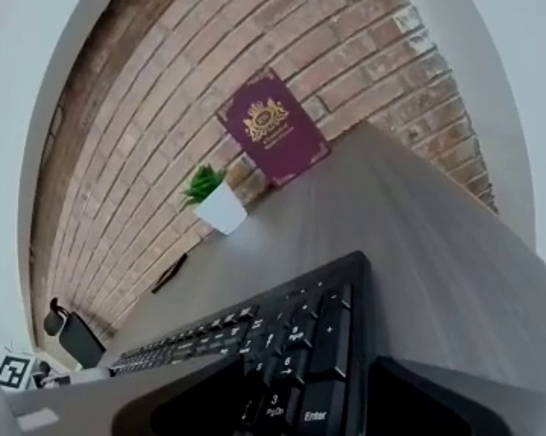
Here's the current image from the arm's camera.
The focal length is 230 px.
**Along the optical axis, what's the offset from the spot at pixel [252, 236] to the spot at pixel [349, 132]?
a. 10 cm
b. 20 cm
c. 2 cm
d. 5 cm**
a.

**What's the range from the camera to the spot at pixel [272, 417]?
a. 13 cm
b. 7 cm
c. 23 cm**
b.

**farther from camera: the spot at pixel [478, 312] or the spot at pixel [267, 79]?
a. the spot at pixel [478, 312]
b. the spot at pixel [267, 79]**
b.

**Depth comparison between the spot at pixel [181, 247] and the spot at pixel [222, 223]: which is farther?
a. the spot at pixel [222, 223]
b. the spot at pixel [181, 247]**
b.

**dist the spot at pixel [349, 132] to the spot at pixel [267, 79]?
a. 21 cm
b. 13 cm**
a.

